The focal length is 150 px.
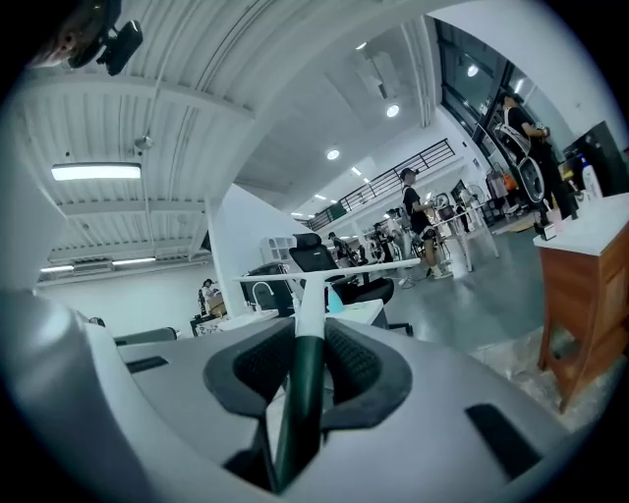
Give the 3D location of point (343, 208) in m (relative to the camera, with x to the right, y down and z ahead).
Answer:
(1.358, -1.762, 6.464)

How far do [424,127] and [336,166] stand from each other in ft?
13.300

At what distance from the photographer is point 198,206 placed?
2.267 meters

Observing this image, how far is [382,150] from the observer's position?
16.907 ft

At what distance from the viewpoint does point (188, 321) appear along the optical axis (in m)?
3.342

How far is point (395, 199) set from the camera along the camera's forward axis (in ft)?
16.555

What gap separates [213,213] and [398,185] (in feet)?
19.209

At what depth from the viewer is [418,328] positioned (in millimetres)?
999

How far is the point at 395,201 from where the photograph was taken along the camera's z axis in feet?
16.605

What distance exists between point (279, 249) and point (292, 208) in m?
4.615

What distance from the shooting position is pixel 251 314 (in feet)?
5.015

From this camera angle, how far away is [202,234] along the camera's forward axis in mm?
2955

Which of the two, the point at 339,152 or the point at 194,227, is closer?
the point at 194,227

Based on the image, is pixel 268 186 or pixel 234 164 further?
pixel 268 186

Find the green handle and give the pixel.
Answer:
[300,393]

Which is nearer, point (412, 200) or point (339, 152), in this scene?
point (412, 200)

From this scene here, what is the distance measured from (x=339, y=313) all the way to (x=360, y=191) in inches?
248.18

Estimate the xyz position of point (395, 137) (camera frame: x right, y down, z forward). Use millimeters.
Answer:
(3383, -4563, 4795)

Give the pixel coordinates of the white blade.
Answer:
(339, 272)
